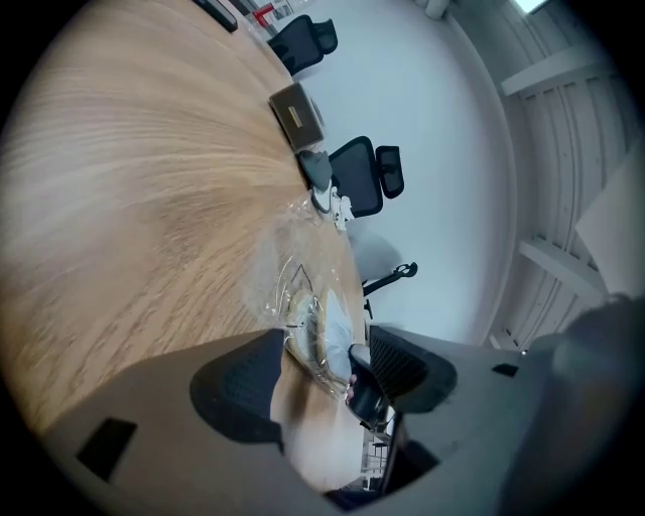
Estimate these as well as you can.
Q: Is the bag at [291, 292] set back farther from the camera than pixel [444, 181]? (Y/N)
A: N.
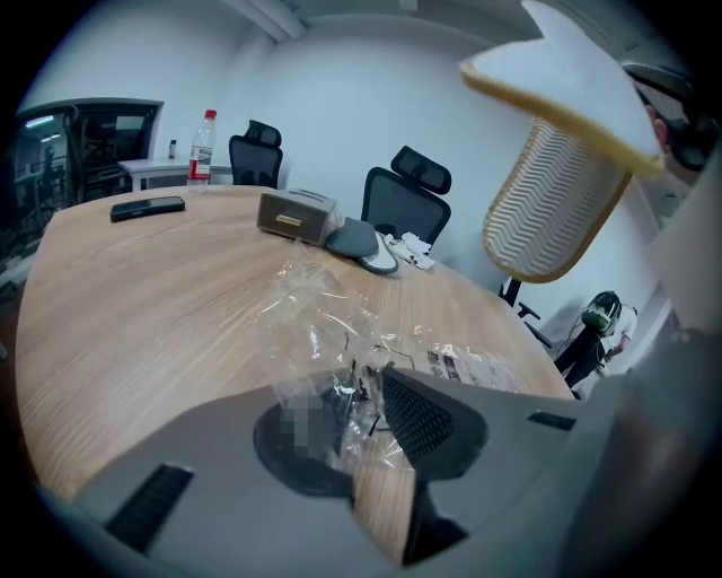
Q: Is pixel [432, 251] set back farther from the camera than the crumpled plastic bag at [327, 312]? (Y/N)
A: Y.
